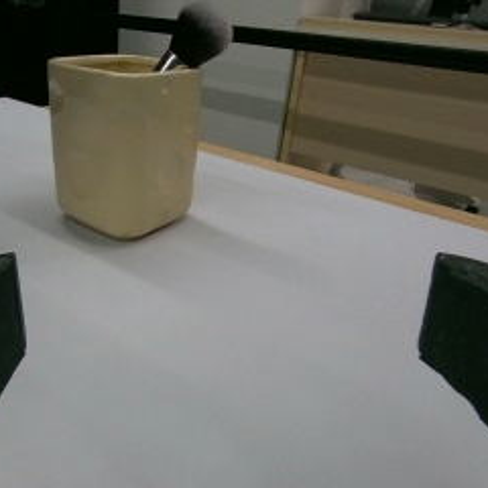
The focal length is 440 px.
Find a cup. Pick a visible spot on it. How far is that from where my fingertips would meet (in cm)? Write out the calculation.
Where the fingertips would meet: pixel (217, 269), depth ≈ 11.2 cm
Cup: pixel (125, 143), depth ≈ 26.2 cm
Ahead = object depth − fingertip depth = 26.2 − 11.2 = 15.0 cm
Right of the fingertips ≈ -4.3 cm
Down from the fingertips ≈ -6.6 cm
Straight-line distance = √(ahead² + right² + down²) = √(15.0² + (-4.3)² + (-6.6)²) = 16.9 cm
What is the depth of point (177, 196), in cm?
31.5
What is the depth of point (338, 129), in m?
1.429
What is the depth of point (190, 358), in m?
0.209
